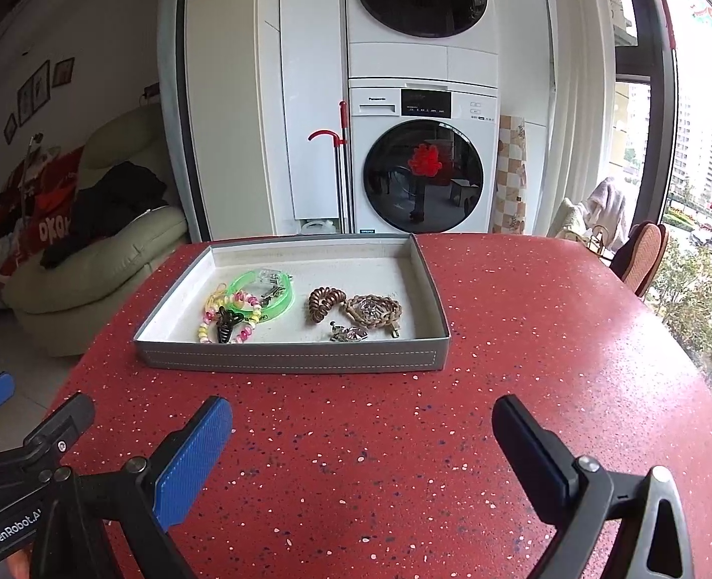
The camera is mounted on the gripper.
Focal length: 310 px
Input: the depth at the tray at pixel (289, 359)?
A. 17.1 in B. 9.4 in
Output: B. 9.4 in
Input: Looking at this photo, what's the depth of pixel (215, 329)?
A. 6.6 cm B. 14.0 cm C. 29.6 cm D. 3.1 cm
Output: C. 29.6 cm
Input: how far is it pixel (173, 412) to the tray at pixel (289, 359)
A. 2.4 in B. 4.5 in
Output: B. 4.5 in
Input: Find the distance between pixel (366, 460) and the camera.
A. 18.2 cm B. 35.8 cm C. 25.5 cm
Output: A. 18.2 cm
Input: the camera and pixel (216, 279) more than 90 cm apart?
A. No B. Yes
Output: A. No
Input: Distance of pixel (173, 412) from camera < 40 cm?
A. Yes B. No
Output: A. Yes
